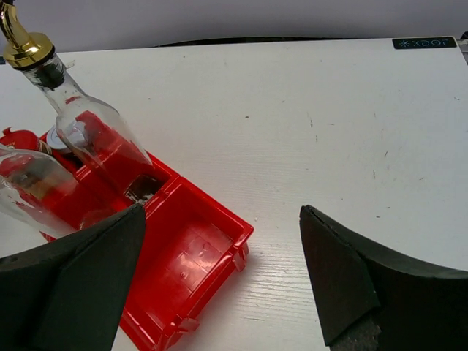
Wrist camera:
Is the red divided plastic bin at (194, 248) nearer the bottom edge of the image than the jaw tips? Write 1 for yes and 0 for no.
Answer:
1.
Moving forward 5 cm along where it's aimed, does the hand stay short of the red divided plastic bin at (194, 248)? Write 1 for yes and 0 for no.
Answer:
1
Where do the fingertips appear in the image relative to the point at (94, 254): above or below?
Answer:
Above.
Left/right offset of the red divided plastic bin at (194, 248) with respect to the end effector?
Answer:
5.0 cm left.
